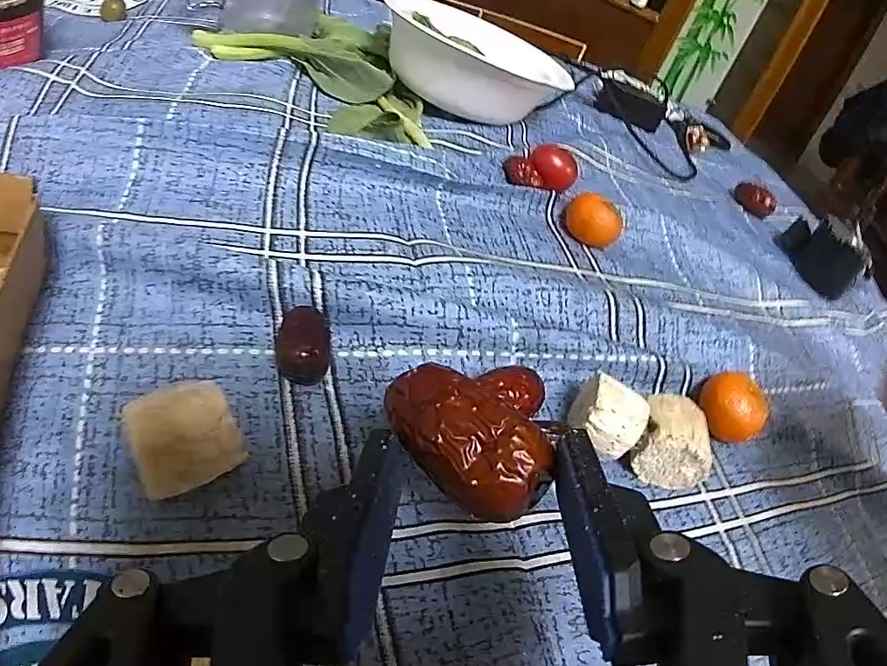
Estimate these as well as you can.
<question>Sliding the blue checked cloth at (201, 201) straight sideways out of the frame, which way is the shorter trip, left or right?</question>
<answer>left</answer>
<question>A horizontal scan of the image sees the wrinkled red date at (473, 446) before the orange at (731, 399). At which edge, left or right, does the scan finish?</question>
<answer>right</answer>
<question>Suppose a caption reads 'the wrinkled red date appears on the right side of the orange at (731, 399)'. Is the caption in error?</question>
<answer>yes</answer>
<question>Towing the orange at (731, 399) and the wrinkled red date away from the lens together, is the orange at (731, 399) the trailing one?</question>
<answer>no</answer>
